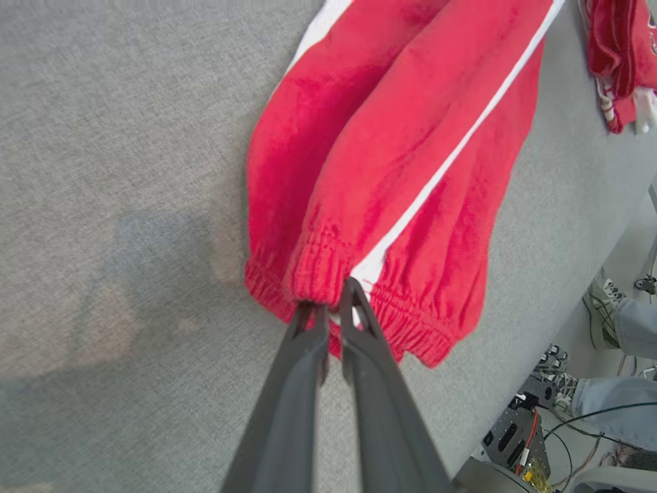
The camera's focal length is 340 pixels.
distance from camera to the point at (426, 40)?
~16.8 centimeters
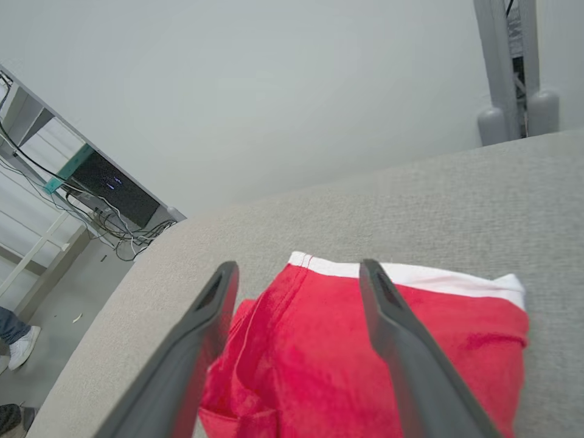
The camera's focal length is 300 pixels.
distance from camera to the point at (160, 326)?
~36.5 centimeters
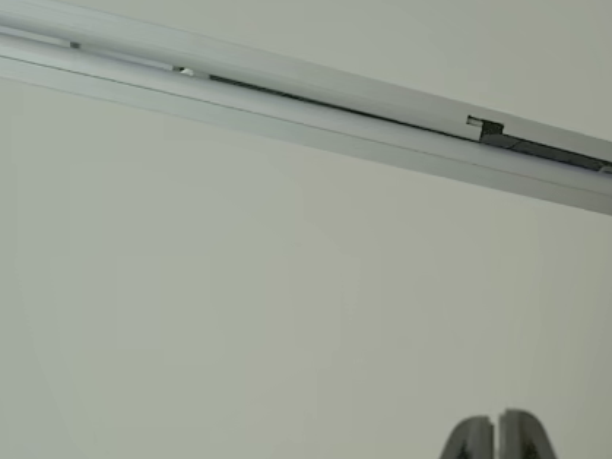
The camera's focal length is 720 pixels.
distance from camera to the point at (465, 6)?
~64.5 centimeters
